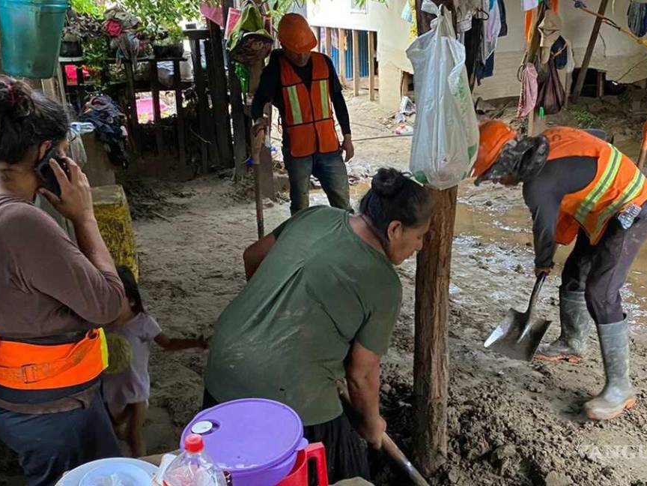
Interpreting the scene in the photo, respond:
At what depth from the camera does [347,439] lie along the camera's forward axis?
2348mm

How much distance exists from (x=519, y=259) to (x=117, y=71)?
495 centimetres

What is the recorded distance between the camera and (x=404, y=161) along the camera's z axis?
28.5 ft

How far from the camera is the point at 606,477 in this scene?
2955 millimetres

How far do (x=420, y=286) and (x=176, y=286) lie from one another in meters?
2.75

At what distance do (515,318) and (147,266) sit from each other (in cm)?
320

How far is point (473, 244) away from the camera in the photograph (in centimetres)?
589

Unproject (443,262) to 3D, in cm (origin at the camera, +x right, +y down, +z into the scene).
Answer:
(53, 9, 279)

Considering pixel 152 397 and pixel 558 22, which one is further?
pixel 558 22

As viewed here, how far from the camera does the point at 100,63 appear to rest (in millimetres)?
7238

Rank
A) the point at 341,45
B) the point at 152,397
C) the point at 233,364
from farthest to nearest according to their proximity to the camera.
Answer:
1. the point at 341,45
2. the point at 152,397
3. the point at 233,364

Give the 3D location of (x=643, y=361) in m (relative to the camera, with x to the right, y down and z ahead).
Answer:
(1.96, 0.72, 3.87)

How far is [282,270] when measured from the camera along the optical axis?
2.15 m

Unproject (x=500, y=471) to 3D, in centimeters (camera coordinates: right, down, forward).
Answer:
(86, 111, 308)

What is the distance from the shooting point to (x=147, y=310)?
4.63 m

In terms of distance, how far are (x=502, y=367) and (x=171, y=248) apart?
3.35m

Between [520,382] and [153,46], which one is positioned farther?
[153,46]

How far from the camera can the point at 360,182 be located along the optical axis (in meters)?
7.92

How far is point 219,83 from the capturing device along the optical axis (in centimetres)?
753

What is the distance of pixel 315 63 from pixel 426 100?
2443mm

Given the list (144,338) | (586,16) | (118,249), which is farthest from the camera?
(586,16)

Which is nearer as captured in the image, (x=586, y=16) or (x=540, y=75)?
(x=540, y=75)

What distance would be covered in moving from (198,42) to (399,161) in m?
3.07
